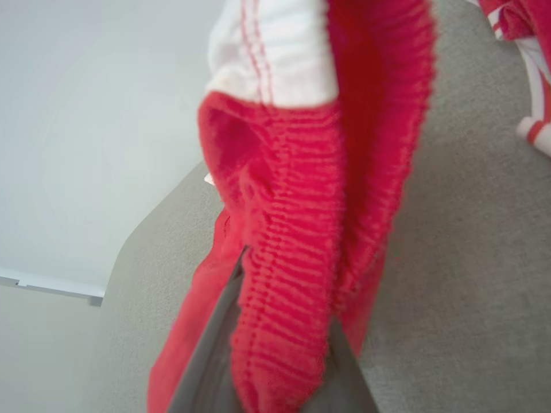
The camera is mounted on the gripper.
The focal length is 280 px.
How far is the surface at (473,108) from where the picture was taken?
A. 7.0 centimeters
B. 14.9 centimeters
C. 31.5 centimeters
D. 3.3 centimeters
B. 14.9 centimeters
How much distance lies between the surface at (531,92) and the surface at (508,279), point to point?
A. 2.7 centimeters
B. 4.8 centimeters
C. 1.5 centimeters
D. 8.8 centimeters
D. 8.8 centimeters
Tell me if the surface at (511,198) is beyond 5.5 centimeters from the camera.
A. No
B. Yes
B. Yes
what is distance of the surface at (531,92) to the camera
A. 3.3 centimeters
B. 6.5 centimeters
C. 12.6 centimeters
C. 12.6 centimeters
